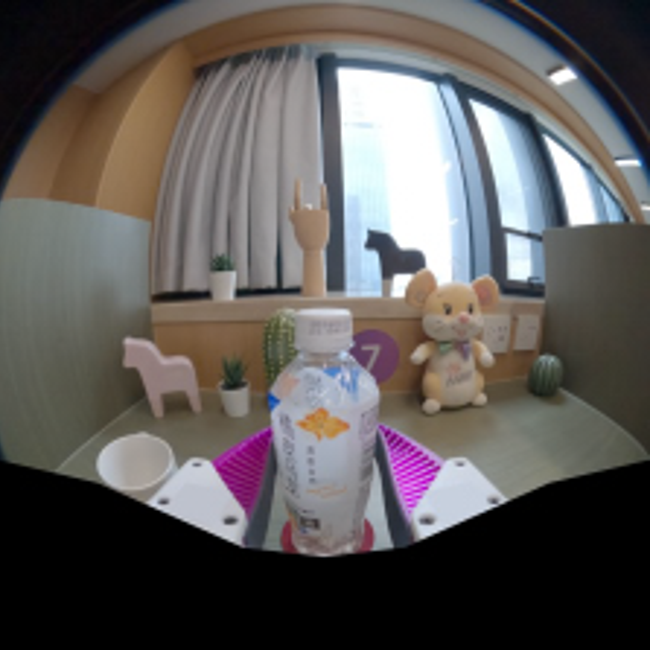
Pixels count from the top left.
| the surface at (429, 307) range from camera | 16.9 inches |
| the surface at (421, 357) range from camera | 17.2 inches |
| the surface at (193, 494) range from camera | 2.8 inches |
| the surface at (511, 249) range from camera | 40.5 inches |
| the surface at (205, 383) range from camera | 20.6 inches |
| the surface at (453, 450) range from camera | 12.1 inches |
